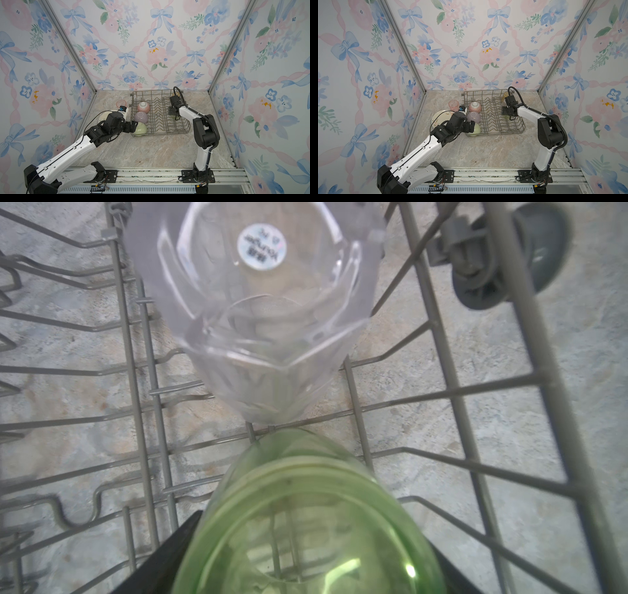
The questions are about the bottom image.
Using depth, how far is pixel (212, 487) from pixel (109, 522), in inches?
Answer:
2.7
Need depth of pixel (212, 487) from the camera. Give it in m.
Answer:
0.145
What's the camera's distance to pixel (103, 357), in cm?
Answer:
15.1
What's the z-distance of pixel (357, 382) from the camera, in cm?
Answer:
15.2
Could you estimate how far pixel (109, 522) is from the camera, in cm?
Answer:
14.3
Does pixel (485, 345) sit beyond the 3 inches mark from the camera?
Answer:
Yes.
